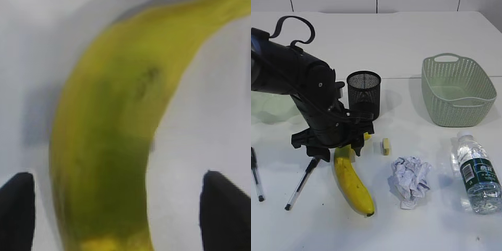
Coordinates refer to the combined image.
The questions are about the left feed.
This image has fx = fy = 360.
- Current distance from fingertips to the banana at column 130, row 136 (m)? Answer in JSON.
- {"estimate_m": 0.023}
